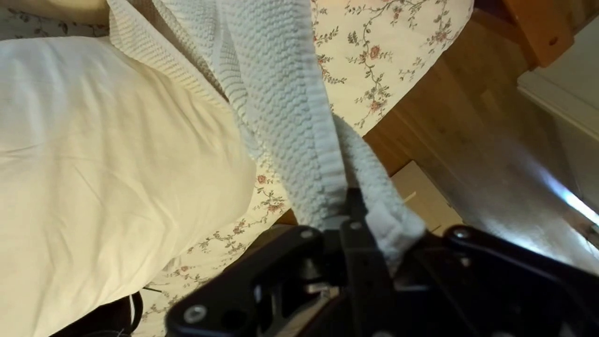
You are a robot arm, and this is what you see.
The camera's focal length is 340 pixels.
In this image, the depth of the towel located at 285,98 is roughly 0.170 m.
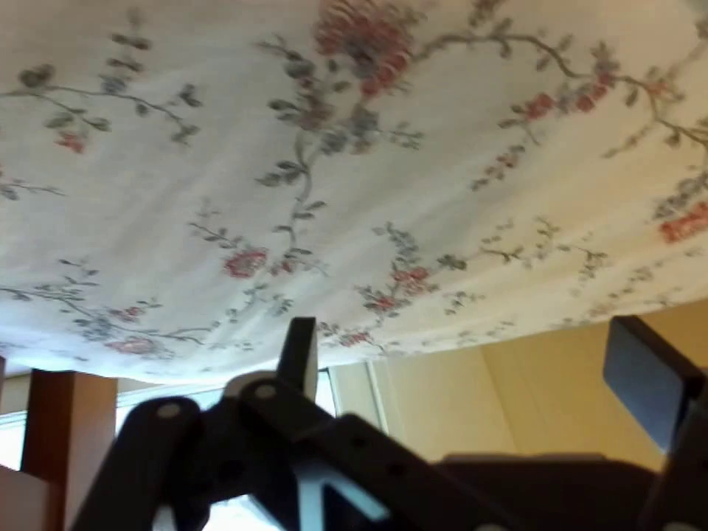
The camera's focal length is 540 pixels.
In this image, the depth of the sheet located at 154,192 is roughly 0.251 m.
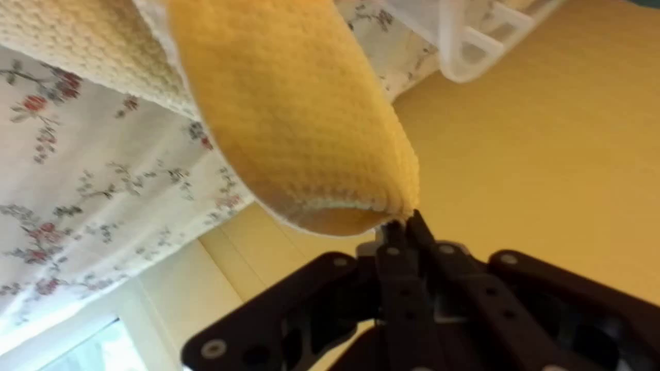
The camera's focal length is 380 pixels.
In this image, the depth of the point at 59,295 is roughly 0.422 m.
